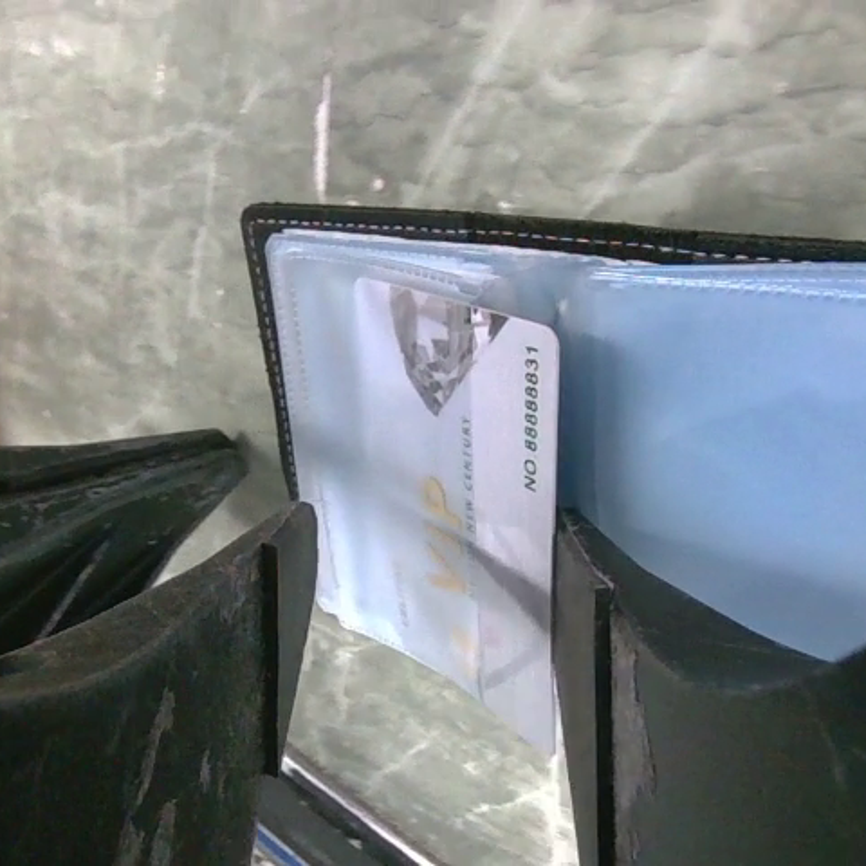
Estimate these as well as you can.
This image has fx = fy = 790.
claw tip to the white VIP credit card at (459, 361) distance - 3.3 centimeters
